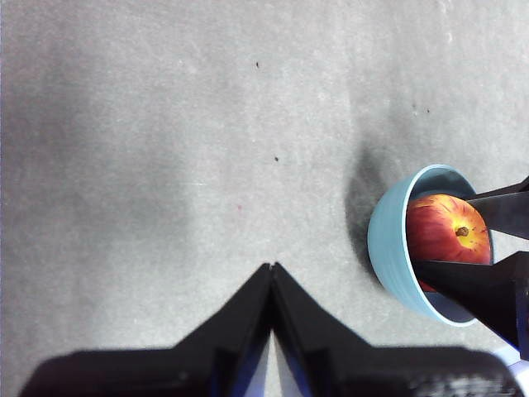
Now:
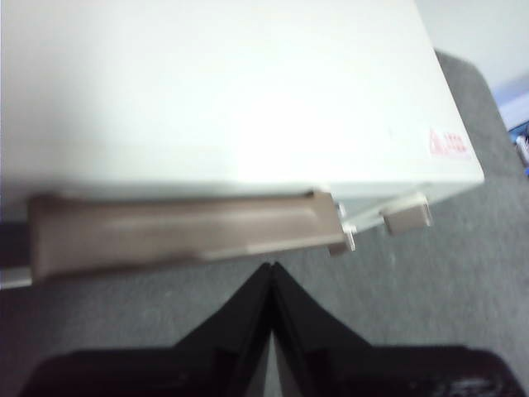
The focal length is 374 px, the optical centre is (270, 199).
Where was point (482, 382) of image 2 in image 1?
on the gripper
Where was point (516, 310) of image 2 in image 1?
out of view
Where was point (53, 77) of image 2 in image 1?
out of view
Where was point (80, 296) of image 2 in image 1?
out of view
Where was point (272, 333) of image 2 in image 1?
on the gripper
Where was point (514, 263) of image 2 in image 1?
out of view
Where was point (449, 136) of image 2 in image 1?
out of view
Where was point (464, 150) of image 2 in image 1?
out of view
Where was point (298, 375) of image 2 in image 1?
on the gripper
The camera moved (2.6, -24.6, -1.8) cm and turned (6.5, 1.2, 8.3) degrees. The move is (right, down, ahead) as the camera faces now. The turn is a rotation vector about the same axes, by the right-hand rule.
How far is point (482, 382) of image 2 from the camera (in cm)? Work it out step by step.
Match in image 1: it moves with the camera, so can't triangulate
Depth by eye ~ 5.1 cm
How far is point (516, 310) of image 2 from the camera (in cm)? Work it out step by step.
Match in image 1: out of view, so can't triangulate
Depth by eye ~ 62.1 cm
